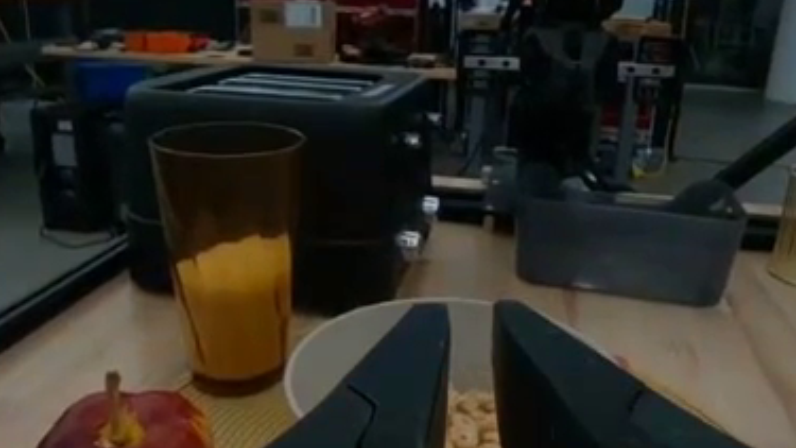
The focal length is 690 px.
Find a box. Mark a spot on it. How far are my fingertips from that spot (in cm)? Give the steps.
Where the fingertips would meet: at (482, 338), depth ≈ 11.0 cm
Box: at (293, 24), depth ≈ 294.9 cm
Ahead = object depth − fingertip depth = 294.9 − 11.0 = 283.9 cm
Right of the fingertips ≈ -54.6 cm
Down from the fingertips ≈ -85.0 cm
Straight-line distance = √(ahead² + right² + down²) = √(283.9² + (-54.6)² + (-85.0)²) = 301.3 cm
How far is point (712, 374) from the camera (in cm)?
48.4
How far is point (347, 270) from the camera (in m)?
0.534
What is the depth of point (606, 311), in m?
0.575
